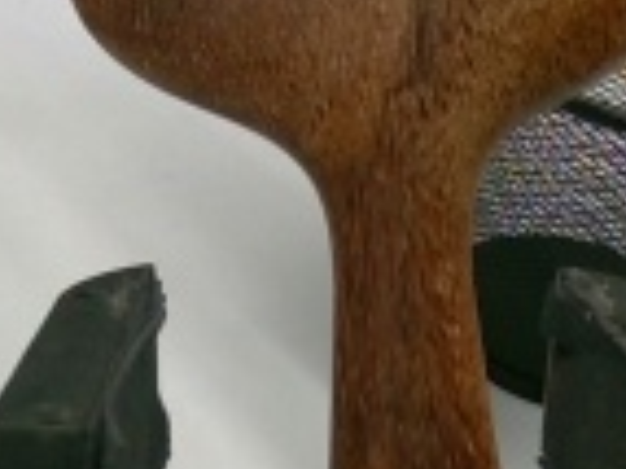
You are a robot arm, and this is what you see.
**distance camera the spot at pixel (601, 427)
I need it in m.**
approximately 0.089 m

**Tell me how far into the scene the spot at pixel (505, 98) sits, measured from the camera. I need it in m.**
approximately 0.099 m

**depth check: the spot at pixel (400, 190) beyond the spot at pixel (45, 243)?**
no

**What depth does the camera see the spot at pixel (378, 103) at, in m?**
approximately 0.099 m

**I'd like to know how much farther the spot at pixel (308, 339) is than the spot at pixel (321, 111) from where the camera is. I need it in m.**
approximately 0.195 m

